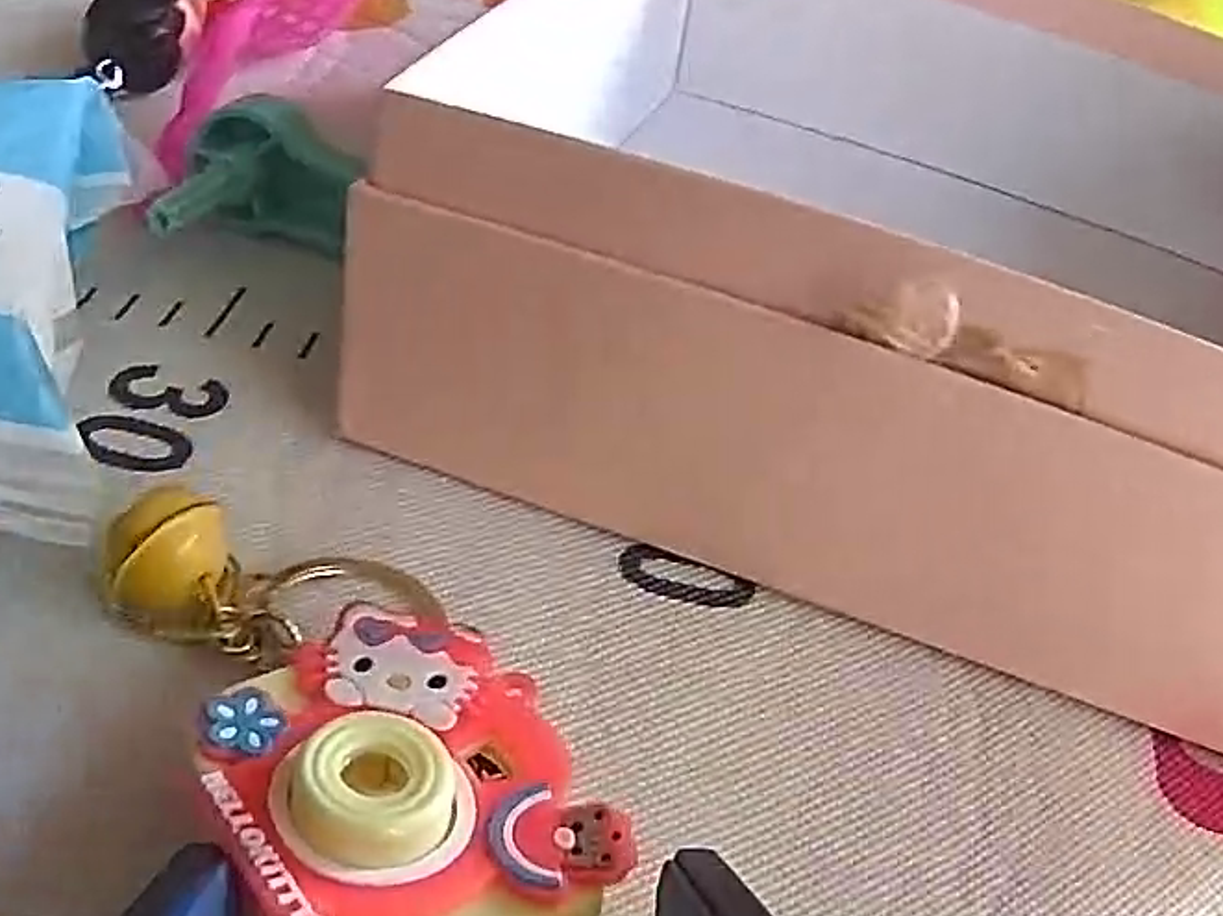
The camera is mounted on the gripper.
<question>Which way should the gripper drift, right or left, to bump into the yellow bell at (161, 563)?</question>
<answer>Left</answer>
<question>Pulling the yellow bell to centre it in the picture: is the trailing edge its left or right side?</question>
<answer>Left</answer>
